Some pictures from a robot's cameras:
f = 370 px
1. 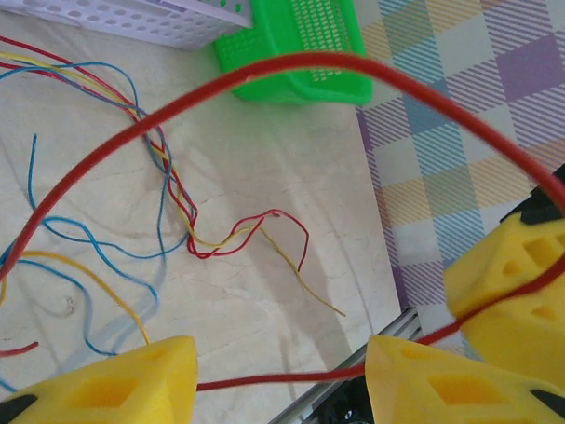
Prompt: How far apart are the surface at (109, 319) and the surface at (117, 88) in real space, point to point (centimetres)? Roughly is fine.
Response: Roughly 19 centimeters

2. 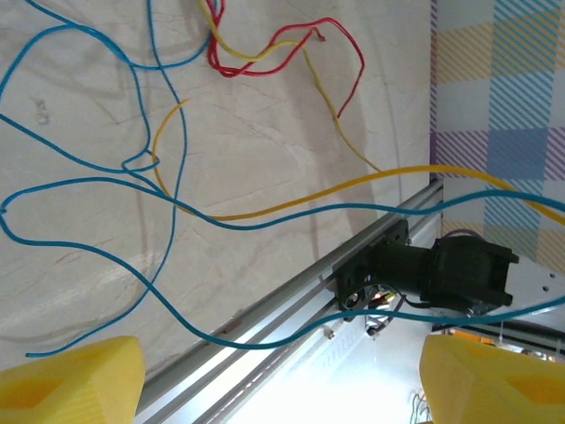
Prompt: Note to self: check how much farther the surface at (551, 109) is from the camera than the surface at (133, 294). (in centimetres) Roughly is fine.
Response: Roughly 37 centimeters

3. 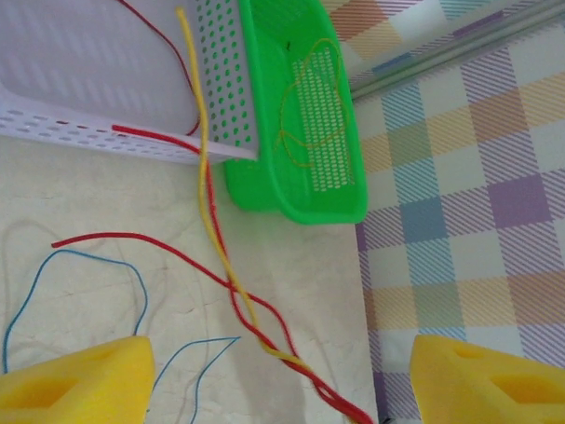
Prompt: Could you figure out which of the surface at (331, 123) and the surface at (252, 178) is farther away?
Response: The surface at (331, 123)

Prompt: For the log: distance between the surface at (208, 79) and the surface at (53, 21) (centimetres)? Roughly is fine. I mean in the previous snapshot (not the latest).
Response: Roughly 10 centimeters

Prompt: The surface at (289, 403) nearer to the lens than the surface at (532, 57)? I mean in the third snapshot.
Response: Yes

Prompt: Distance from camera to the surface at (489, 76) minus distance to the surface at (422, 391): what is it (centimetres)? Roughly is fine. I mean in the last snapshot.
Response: Roughly 65 centimeters

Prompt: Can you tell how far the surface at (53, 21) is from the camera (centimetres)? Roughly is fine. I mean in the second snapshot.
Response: Roughly 17 centimeters

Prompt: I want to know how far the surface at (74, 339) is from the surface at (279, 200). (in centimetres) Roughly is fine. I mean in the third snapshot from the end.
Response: Roughly 28 centimeters

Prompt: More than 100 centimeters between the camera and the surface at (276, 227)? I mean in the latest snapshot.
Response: No

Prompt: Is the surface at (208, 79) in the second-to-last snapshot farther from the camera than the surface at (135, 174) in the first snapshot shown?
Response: No

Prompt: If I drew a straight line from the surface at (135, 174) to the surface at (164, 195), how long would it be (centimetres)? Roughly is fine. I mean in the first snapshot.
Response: Roughly 3 centimeters

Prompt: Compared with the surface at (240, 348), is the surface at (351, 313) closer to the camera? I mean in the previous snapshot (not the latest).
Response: No

